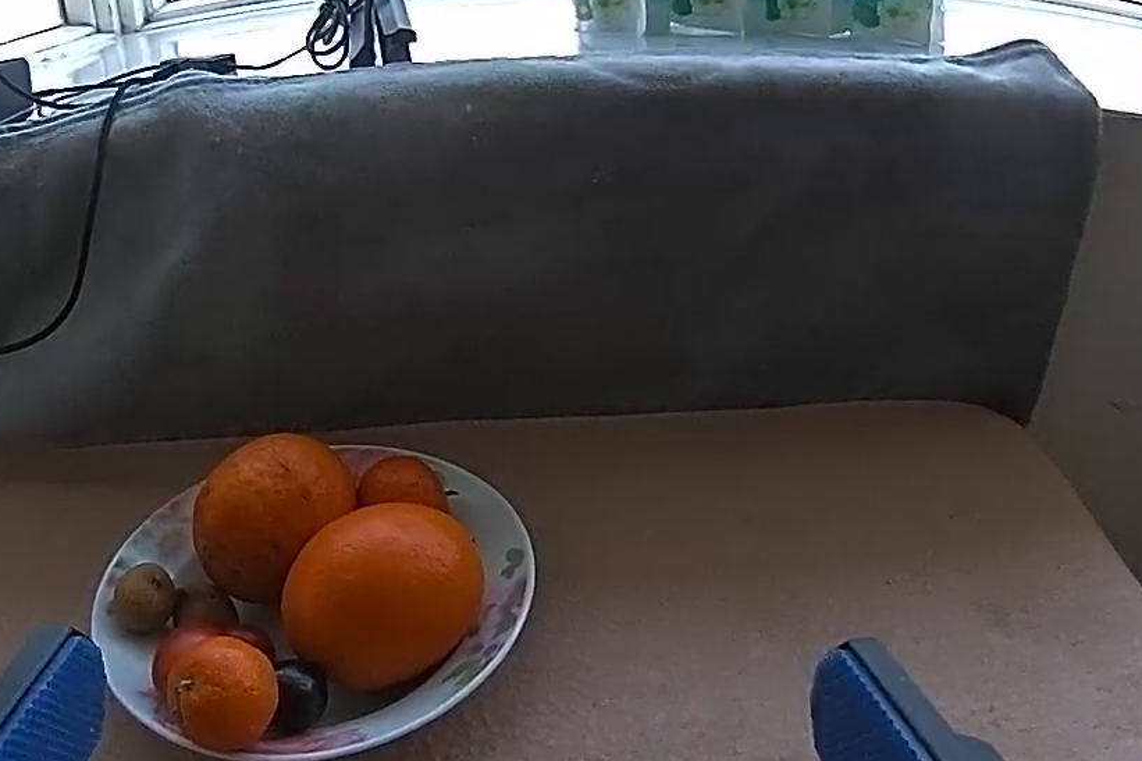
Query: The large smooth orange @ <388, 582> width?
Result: 6.2 cm
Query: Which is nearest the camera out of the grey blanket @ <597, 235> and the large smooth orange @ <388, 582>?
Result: The large smooth orange
